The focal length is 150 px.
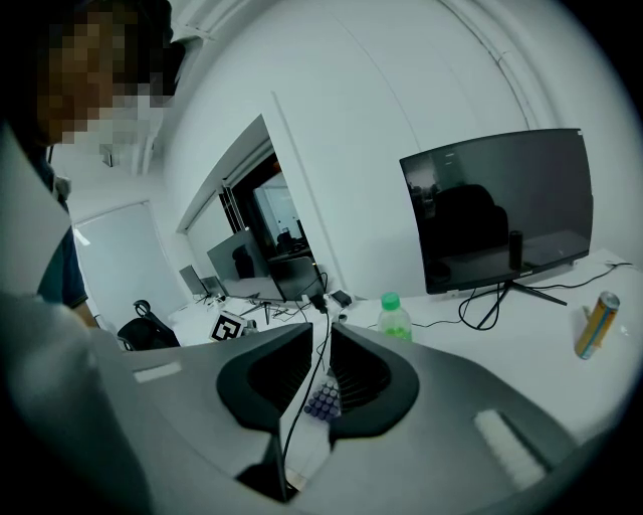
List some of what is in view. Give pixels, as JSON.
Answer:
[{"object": "monitor", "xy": [497, 206]}, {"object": "calculator", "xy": [322, 401]}, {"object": "thin black cable", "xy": [309, 386]}]

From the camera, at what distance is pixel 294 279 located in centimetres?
74.8

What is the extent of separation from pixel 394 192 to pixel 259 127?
81.3cm

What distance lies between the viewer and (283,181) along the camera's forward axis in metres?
0.965

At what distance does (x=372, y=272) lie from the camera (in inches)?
26.02

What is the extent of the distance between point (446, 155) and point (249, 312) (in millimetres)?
1145

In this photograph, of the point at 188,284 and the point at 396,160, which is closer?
the point at 396,160

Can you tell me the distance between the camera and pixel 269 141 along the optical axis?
32.15 inches

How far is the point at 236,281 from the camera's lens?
2.684ft

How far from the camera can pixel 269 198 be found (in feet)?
3.531

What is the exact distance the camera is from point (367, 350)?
7.0cm

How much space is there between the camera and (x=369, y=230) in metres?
0.606

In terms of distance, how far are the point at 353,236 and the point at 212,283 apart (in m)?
1.522

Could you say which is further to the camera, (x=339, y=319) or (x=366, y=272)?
(x=366, y=272)

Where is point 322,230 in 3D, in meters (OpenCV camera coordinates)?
(0.004, -0.102, 0.683)

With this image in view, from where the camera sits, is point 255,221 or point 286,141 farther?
point 255,221

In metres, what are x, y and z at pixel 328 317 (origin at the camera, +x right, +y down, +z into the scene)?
(0.027, 0.255, 0.579)

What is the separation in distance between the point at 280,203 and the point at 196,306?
1.564 m
